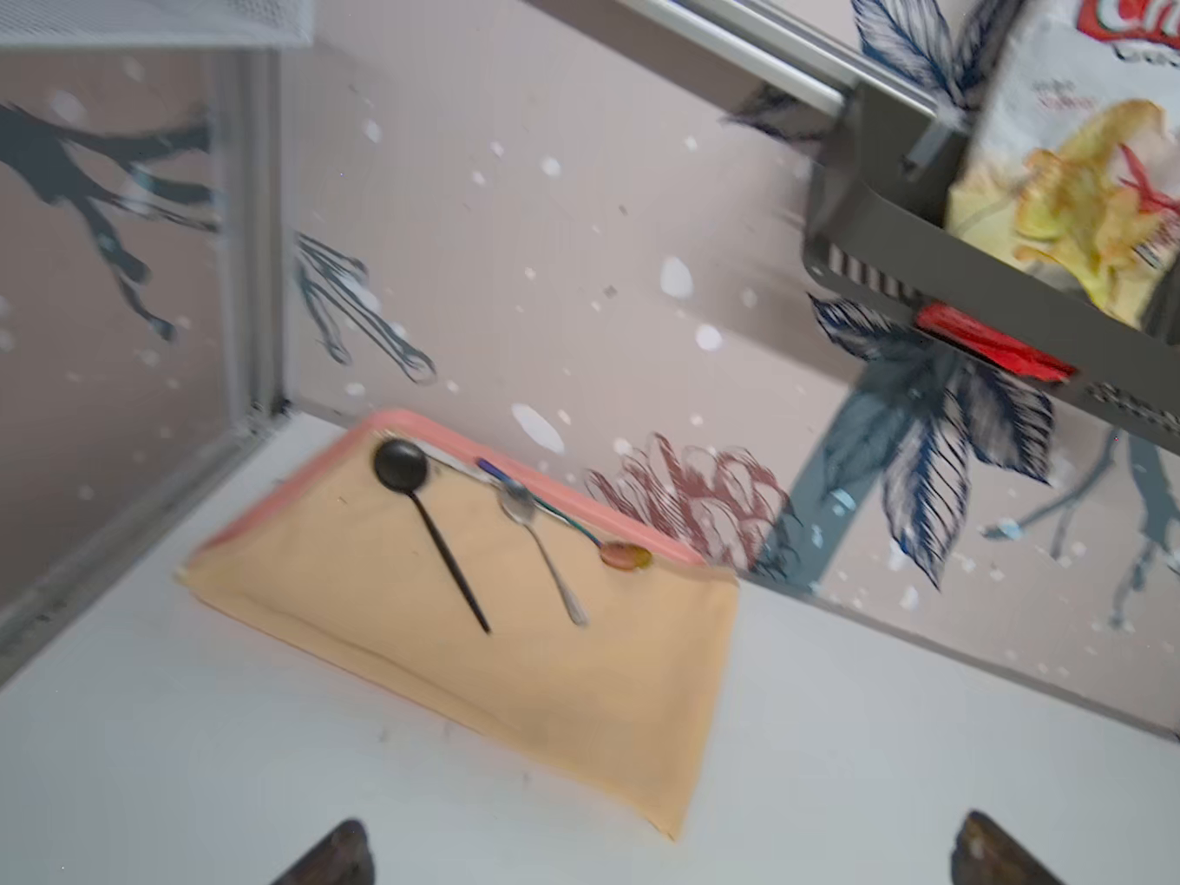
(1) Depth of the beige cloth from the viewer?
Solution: It's 18.2 in away.
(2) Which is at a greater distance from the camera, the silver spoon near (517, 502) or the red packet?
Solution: It's the silver spoon.
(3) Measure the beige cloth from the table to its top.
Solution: Its top is 0.7 in up.
